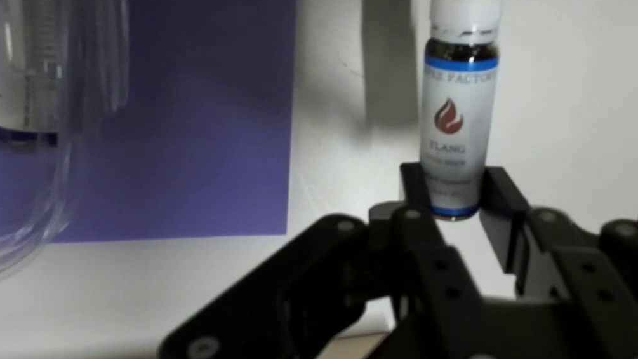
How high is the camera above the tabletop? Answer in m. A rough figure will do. 0.20 m
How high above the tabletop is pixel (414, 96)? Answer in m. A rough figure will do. 0.00 m
